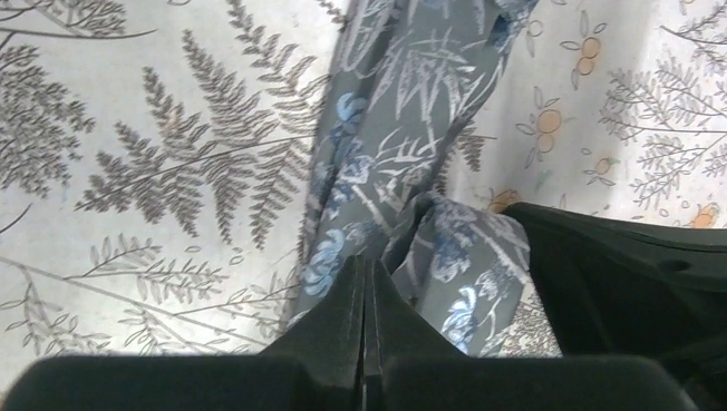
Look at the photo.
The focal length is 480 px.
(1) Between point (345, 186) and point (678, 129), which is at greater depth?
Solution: point (678, 129)
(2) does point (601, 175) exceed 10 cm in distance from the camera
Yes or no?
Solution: yes
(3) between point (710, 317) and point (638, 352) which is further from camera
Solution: point (638, 352)
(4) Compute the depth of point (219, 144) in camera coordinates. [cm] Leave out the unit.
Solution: 17.4
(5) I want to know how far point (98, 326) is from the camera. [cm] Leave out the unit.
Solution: 18.1
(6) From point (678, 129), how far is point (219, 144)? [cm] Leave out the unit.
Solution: 22.6
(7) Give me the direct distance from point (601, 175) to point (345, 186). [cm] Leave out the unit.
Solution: 13.7
